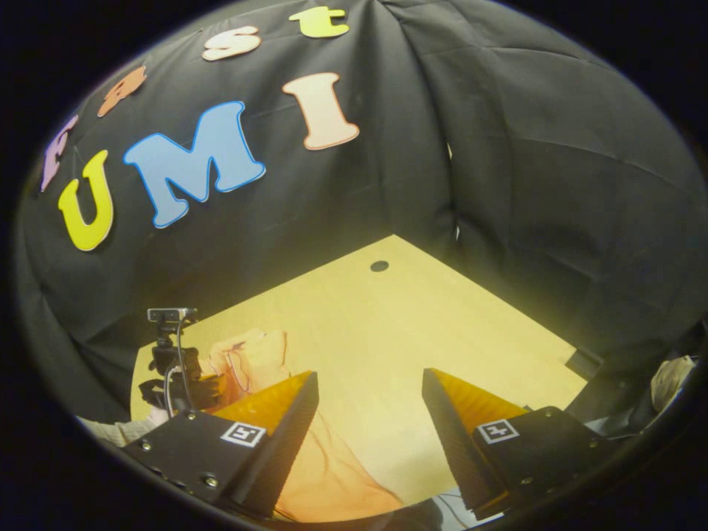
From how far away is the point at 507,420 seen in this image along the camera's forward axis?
6.0 centimetres

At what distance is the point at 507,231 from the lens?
55.9 centimetres

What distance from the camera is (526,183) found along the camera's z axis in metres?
0.44

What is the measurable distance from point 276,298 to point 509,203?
0.74 meters

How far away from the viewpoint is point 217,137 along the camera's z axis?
0.50 meters

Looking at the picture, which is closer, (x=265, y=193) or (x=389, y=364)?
(x=389, y=364)

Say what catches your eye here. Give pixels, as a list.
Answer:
- shirt (324, 472)

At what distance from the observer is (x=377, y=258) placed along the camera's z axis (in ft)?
2.38

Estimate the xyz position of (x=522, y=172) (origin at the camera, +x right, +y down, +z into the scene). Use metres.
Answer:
(0.411, -0.266, 0.434)

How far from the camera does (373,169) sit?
712 millimetres

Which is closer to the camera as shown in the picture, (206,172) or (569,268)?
(569,268)

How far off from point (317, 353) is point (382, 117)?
769mm

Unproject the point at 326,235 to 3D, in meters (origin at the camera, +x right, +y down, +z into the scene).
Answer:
(-0.090, -0.109, 0.752)

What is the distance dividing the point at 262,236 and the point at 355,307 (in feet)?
1.23

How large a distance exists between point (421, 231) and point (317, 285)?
42.0cm

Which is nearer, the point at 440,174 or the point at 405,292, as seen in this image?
the point at 405,292

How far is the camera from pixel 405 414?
28.5 centimetres

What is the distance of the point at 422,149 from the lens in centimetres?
65.3
